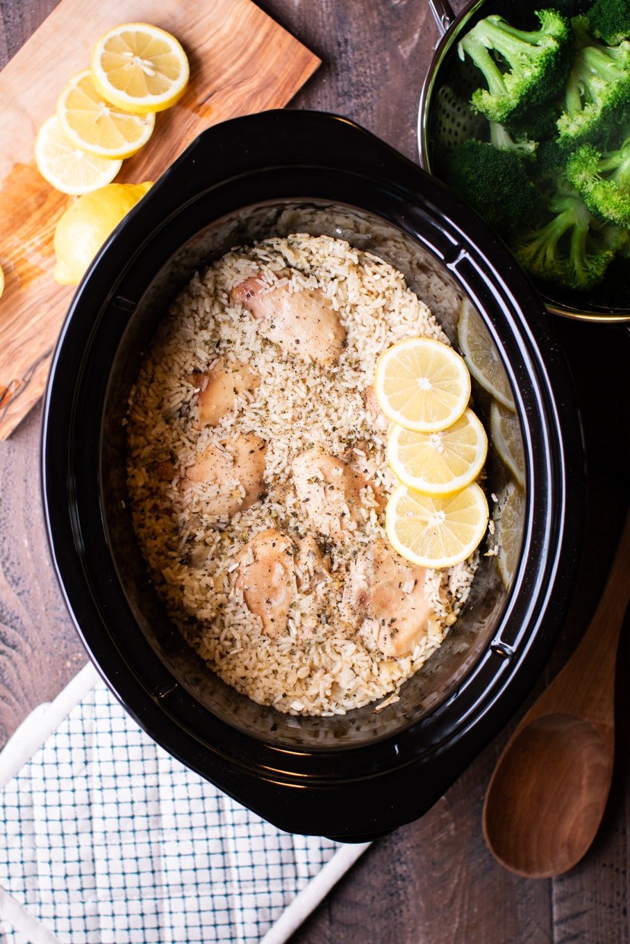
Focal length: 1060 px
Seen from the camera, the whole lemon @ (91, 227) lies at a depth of 0.622 metres.
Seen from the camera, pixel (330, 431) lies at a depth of 0.609 metres.
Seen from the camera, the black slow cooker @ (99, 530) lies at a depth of 0.544 metres.
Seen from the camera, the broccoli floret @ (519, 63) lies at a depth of 0.567 metres.
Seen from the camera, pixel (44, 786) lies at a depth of 0.661 metres.
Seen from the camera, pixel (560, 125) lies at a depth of 0.570 metres.
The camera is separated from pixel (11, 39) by 0.664 metres.
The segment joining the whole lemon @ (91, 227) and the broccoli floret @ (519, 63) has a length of 0.258 metres.
